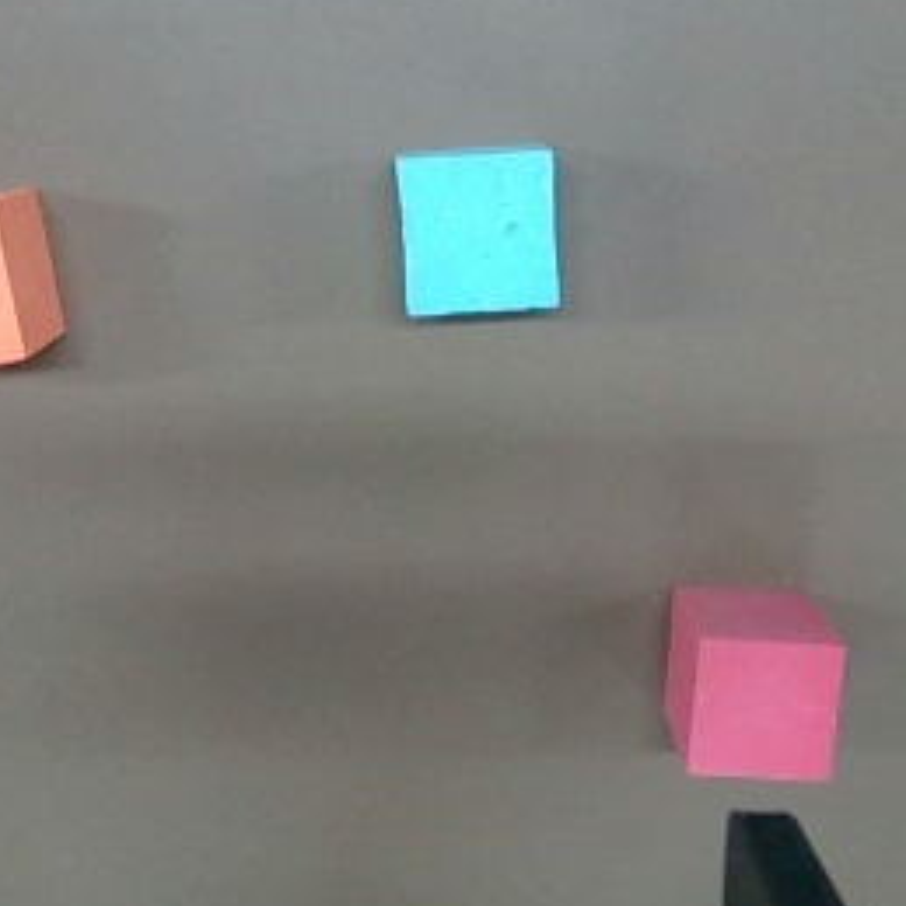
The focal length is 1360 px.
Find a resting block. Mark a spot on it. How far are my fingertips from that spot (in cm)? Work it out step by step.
Where the fingertips would meet: at (331, 842), depth ≈ 16.4 cm
Resting block: at (750, 697), depth ≈ 53.3 cm
Ahead = object depth - fingertip depth = 53.3 - 16.4 = 36.9 cm
Right of the fingertips ≈ 14.2 cm
Down from the fingertips ≈ 8.3 cm
Distance = √(ahead² + right² + down²) = √(36.9² + 14.2² + 8.3²) = 40.4 cm
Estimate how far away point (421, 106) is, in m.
0.556
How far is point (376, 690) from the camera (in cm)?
59.9
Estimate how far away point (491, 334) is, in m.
0.571
